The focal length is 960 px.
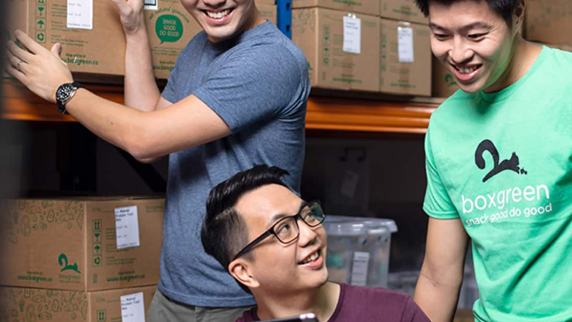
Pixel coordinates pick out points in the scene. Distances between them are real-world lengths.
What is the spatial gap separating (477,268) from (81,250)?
1.09m

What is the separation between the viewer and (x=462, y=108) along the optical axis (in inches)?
72.2

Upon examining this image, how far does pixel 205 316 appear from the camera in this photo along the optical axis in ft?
7.06

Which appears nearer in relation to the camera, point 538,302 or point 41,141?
point 538,302

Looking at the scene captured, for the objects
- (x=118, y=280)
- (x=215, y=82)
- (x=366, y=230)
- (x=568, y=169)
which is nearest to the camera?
(x=568, y=169)

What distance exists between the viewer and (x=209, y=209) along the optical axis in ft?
6.10

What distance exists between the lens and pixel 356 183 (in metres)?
4.18

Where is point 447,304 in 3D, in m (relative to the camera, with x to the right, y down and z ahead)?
(0.33, 0.29, 1.93)

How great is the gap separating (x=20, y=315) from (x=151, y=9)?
867 mm

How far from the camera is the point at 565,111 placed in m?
1.66

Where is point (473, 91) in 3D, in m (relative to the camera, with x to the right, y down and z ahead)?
(0.34, -0.13, 1.71)

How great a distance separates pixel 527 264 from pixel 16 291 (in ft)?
4.78

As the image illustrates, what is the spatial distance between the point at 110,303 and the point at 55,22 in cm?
71

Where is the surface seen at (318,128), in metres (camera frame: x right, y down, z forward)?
(0.10, -0.10, 3.00)

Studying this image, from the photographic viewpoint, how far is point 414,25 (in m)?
3.11

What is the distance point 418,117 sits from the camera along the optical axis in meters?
3.17

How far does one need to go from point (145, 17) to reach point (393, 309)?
114 cm

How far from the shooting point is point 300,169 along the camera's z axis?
2.29 meters

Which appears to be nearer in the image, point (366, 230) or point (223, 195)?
point (223, 195)

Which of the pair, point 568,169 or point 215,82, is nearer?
point 568,169

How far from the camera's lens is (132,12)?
2445 mm

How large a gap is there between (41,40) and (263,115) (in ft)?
1.95

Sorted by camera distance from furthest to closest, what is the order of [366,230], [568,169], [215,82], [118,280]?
[366,230] > [118,280] > [215,82] > [568,169]
